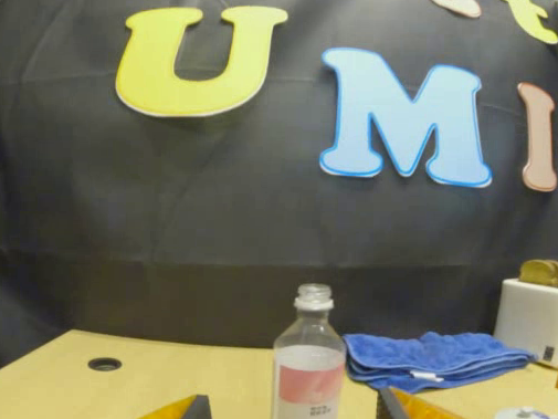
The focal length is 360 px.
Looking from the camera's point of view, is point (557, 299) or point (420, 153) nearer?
point (557, 299)

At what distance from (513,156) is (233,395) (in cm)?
81.3

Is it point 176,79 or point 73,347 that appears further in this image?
point 176,79

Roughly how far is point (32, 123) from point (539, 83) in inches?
50.68

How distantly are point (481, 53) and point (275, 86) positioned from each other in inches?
22.33

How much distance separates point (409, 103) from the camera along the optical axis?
2.215ft

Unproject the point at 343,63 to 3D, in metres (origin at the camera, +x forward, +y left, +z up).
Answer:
(0.676, -0.131, 0.350)

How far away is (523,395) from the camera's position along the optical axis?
37.3 centimetres

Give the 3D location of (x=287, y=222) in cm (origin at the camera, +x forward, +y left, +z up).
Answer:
(64.0, -1.6, -2.7)

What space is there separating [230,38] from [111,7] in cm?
33.6

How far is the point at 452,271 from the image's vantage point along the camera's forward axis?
65.7cm

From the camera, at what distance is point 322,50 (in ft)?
2.254

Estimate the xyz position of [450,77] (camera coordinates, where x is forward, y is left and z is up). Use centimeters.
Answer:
(69.9, -39.0, 35.6)

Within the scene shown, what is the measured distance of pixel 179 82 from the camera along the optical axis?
0.648 m

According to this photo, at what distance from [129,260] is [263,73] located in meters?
0.486

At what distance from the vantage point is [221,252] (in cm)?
62.3

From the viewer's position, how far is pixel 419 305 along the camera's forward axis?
25.54 inches

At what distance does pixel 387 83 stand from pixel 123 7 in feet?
2.128

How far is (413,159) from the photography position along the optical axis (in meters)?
0.661

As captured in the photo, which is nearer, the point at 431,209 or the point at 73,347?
the point at 73,347

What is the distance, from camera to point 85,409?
1.065 ft
